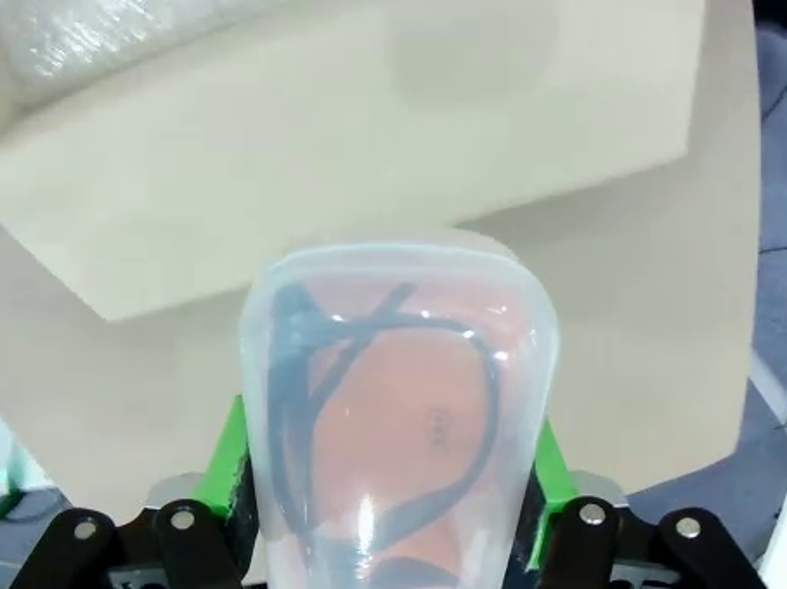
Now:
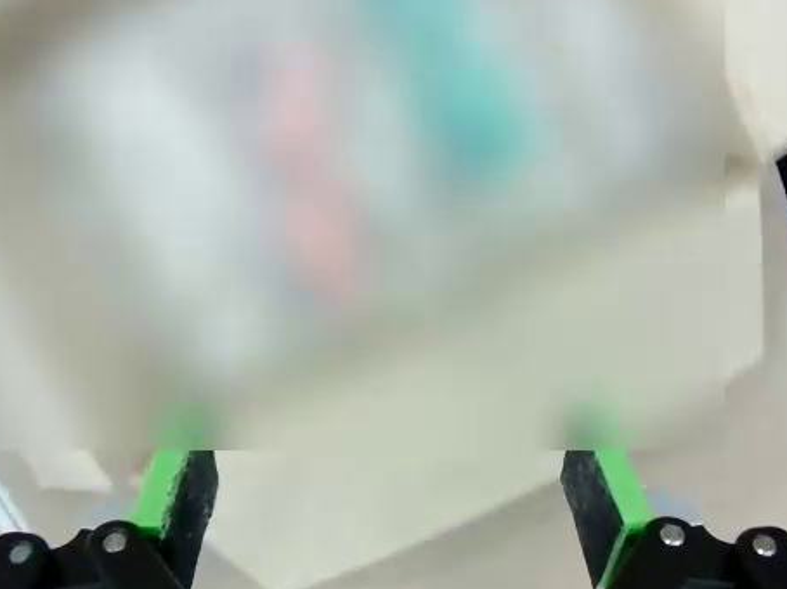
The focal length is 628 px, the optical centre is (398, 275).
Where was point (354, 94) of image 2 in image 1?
out of view
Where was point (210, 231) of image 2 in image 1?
out of view
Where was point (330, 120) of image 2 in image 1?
out of view
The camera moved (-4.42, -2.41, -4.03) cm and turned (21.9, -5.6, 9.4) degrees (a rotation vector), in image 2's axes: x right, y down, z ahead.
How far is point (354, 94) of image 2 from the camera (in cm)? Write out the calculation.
Match in image 1: out of view, so can't triangulate
Depth by eye ≈ 34.5 cm
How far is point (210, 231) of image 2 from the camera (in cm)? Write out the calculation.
Match in image 1: out of view, so can't triangulate
Depth by eye ≈ 35.4 cm
